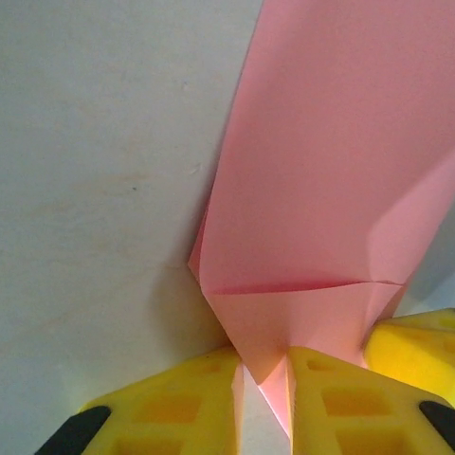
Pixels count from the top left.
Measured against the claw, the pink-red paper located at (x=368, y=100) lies right.
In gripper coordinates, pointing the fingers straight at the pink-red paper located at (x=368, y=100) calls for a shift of 2.4 centimeters to the right and 6.1 centimeters up.
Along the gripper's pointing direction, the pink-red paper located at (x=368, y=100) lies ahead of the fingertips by 2.1 centimeters.
